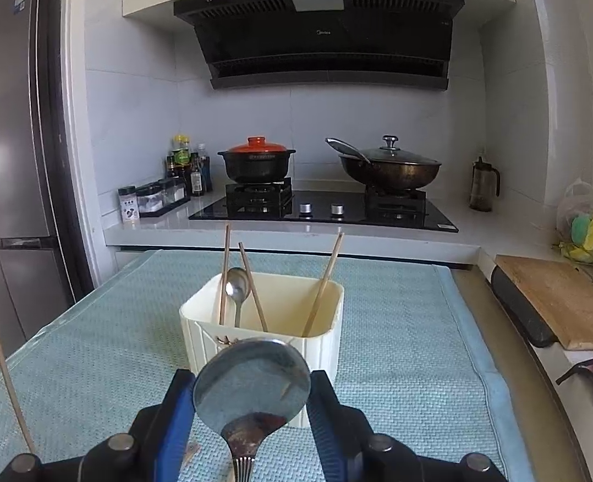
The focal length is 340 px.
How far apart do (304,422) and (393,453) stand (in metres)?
0.291

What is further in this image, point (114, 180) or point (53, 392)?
point (114, 180)

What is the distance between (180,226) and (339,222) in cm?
42.2

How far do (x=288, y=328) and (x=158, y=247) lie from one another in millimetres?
615

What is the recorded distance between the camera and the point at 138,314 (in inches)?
21.76

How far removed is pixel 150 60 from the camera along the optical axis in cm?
106.2

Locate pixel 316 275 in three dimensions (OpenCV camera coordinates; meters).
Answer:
(0.042, 0.072, 0.699)

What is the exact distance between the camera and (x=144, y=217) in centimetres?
98.8

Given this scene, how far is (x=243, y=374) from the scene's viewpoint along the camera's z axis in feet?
0.351

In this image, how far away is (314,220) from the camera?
2.913ft

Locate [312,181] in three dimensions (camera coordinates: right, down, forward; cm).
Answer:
(6.7, -23.8, 133.6)

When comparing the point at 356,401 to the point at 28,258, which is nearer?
the point at 356,401

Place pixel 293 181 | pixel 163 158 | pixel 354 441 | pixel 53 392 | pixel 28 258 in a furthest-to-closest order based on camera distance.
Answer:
pixel 293 181 > pixel 163 158 > pixel 28 258 > pixel 53 392 > pixel 354 441

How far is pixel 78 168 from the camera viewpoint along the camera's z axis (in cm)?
76.9

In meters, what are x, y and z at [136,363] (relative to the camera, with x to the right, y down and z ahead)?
(-0.229, 0.174, 0.423)

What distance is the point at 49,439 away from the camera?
0.872ft

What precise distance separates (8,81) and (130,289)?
2.860 ft

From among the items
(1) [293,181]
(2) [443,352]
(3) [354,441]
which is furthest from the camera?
(1) [293,181]

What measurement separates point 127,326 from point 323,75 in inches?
40.80

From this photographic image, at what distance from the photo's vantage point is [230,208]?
102.1 cm

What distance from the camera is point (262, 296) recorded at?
419 mm

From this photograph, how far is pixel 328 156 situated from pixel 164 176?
64.4 cm

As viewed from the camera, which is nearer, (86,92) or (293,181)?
(86,92)
